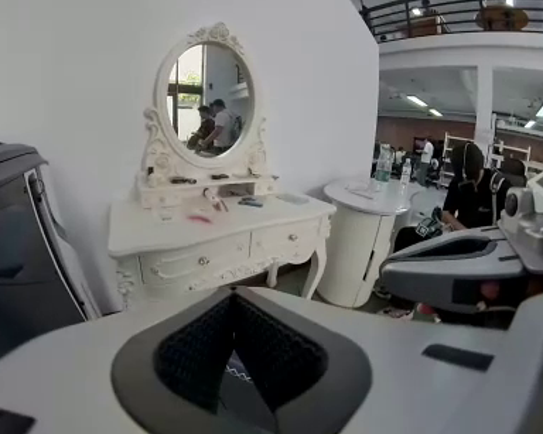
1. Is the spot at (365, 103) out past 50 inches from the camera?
yes
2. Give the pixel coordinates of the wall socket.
I don't see any wall socket in this image.
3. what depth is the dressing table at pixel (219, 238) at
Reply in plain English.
28.0 inches from the camera.
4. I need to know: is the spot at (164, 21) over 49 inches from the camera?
no
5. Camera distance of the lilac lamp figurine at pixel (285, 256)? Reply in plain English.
No lilac lamp figurine in view, so I can't say.
